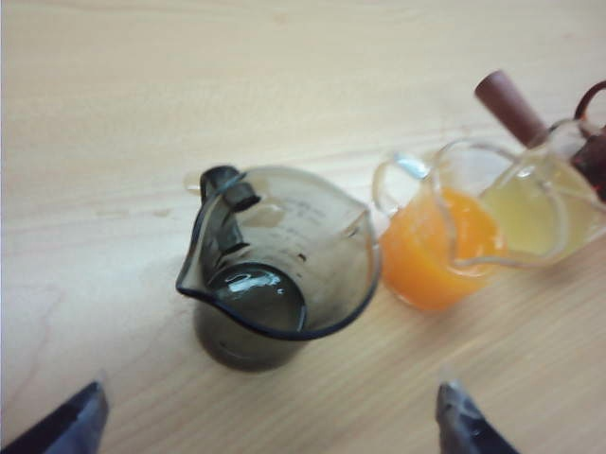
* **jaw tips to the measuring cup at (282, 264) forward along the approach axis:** 0.09m
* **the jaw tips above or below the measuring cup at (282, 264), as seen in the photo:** below
